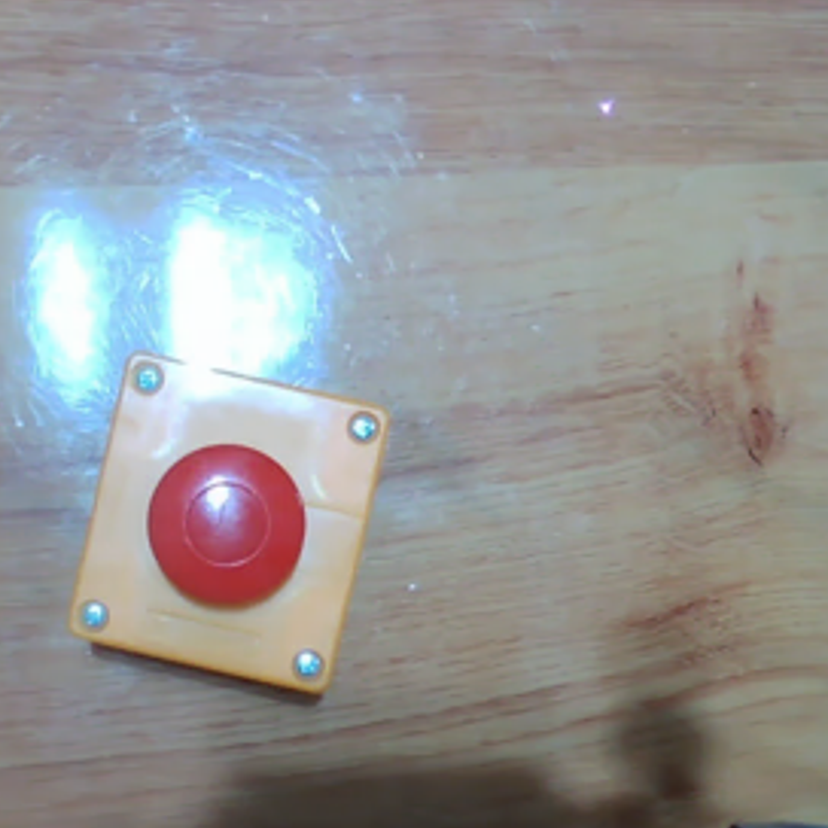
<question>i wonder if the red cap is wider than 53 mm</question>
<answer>no</answer>
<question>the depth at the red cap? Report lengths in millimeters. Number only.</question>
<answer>338</answer>
